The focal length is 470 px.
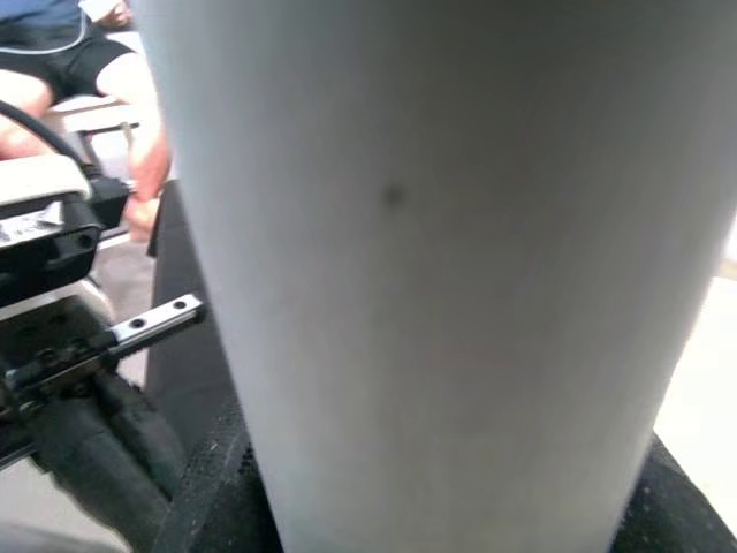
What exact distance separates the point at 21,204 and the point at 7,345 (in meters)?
0.05

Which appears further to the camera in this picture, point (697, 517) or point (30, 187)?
point (30, 187)

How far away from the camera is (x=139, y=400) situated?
0.18 meters

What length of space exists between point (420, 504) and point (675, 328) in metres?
0.04

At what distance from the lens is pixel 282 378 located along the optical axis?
5.5 centimetres

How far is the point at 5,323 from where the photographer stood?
0.16 m

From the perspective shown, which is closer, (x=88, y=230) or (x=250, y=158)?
(x=250, y=158)

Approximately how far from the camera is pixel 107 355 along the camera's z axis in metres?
0.18

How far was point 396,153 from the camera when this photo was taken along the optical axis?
4.0cm

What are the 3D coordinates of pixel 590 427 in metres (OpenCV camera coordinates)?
(0.026, 0.019, 0.055)

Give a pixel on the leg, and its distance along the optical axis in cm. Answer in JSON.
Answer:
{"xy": [438, 264], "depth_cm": 4.4}

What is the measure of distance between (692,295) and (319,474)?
0.160ft

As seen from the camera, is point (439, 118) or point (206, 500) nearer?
point (439, 118)

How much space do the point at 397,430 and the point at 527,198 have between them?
1.20 inches

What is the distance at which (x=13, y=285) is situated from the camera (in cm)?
15.2

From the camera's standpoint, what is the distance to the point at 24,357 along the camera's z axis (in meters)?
0.16

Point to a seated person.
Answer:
(70, 63)

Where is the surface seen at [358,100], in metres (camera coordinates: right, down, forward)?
(-0.001, -0.014, 0.039)

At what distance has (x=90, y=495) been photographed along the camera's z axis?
148mm
